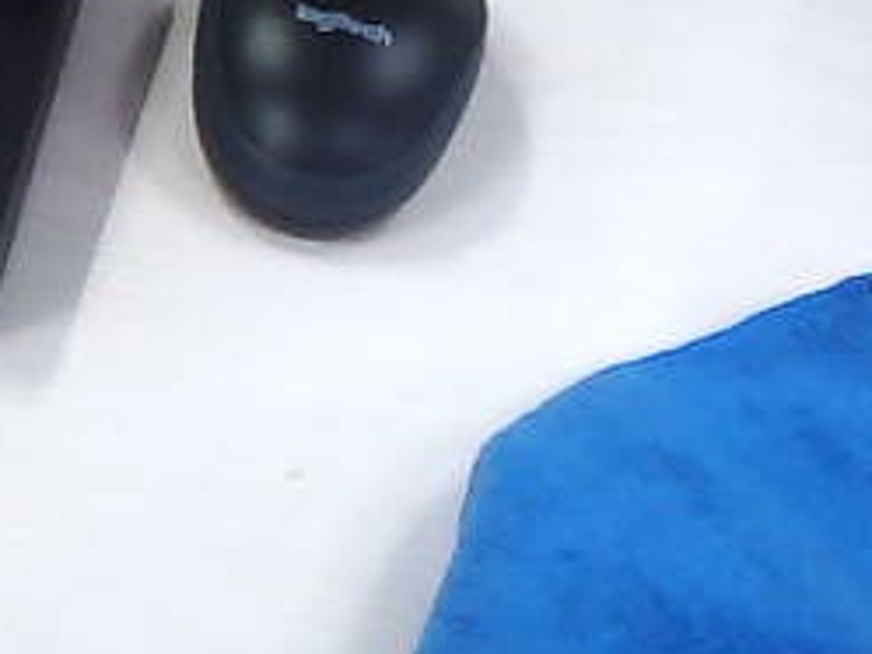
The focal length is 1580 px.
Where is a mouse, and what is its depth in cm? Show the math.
Pixel: (341, 36)
Opposite edges: (194, 78), (474, 78)
Apparent size = 474 - 194 = 280 px
Real size ≈ 5.9 cm
Depth = focal length * real size / apparent size = 1580 * 5.9 / 280 = 33.3 cm
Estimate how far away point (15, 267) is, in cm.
29.6
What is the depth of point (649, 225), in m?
0.36
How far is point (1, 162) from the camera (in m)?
0.28
